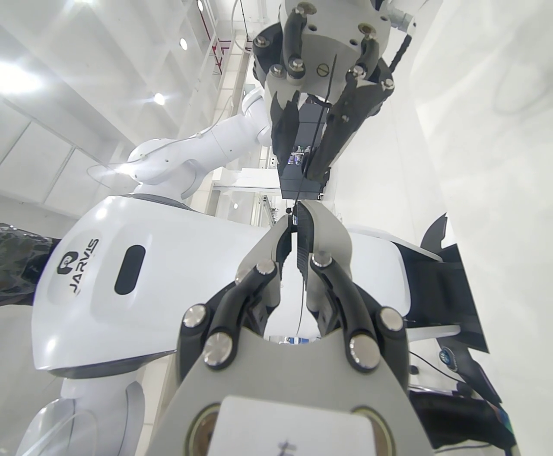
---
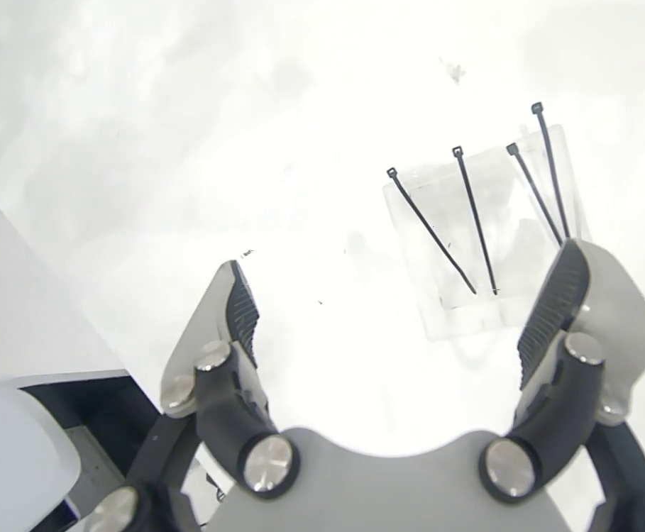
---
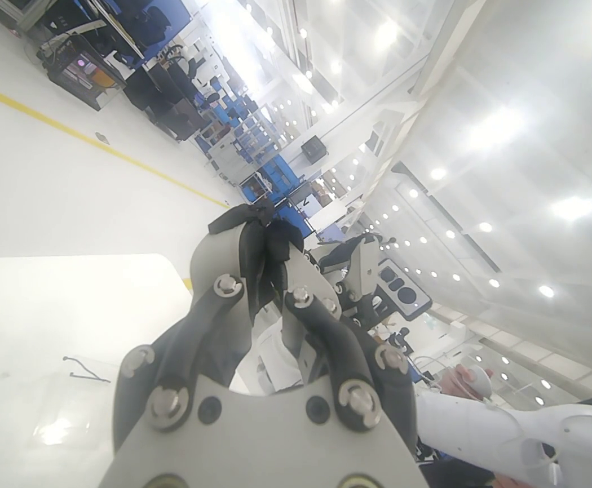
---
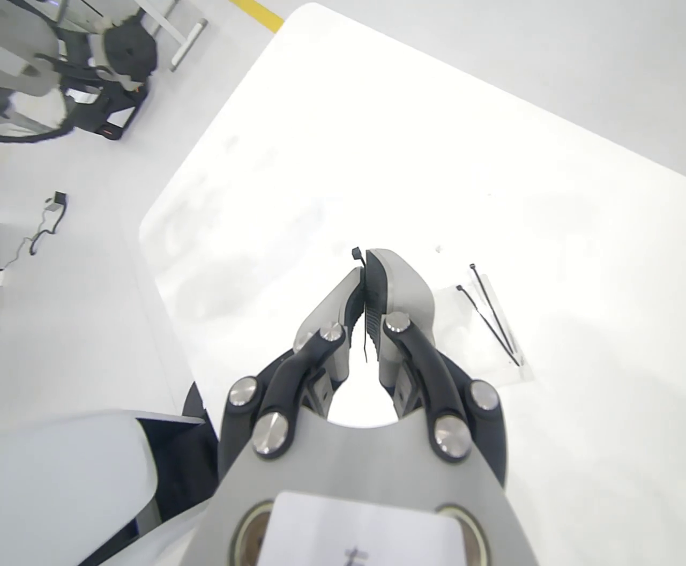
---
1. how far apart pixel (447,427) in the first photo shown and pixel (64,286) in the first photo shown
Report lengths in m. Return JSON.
{"estimate_m": 1.062}
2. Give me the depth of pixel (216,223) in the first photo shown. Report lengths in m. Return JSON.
{"estimate_m": 0.363}
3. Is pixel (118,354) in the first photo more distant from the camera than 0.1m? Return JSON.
{"estimate": true}
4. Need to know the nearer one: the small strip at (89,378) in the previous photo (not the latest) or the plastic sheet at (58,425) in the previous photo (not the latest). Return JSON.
{"estimate": "plastic sheet"}
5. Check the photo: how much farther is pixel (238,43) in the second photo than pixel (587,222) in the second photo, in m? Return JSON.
{"estimate_m": 0.094}
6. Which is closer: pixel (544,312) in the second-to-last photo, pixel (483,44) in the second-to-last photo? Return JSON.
{"estimate": "pixel (483,44) in the second-to-last photo"}
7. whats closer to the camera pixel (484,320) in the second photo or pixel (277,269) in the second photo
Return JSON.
{"estimate": "pixel (484,320) in the second photo"}
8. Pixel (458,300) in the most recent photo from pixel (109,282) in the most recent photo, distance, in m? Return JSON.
{"estimate_m": 2.615}
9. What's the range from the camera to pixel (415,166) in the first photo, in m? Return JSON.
{"estimate_m": 1.530}
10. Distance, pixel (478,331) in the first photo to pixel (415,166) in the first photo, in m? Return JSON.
{"estimate_m": 1.326}
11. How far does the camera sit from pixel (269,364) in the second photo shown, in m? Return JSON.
{"estimate_m": 0.294}
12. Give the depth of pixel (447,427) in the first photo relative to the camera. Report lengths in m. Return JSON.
{"estimate_m": 0.616}
